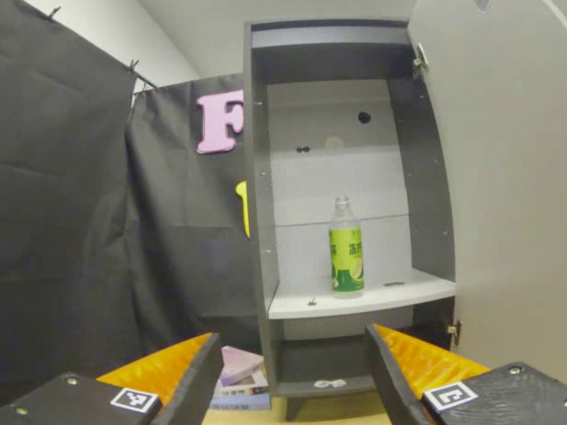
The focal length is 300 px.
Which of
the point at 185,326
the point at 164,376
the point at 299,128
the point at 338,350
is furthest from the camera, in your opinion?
the point at 185,326

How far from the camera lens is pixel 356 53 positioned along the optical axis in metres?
0.576

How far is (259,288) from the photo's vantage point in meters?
0.465

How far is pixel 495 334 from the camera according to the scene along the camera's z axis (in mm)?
320

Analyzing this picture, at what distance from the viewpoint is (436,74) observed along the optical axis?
1.424ft

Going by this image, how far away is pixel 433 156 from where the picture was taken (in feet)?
1.780

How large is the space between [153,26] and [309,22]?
2367 mm

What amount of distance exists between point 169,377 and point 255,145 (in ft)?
1.521

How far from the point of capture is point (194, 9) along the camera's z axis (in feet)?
6.394

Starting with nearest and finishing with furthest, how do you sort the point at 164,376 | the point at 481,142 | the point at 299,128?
the point at 164,376 < the point at 481,142 < the point at 299,128

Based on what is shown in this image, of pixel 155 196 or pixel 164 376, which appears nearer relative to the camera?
pixel 164 376

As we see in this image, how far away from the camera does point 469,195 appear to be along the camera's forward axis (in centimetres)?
41.1

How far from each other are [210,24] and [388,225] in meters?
2.734

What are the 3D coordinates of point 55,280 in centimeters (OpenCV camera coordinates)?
(-74.3, 28.4, 73.0)

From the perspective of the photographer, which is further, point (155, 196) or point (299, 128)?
point (155, 196)

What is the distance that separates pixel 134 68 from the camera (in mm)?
1273

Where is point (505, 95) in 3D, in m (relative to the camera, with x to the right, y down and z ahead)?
(0.286, -0.159, 0.266)

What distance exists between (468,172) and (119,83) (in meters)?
1.496

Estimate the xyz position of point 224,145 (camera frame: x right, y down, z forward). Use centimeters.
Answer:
(-25.7, -32.6, 122.3)

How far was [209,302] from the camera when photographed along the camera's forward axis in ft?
3.342

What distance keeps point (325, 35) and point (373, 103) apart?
0.315 metres

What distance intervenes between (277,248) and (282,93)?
0.505 m

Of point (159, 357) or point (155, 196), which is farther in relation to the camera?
point (155, 196)
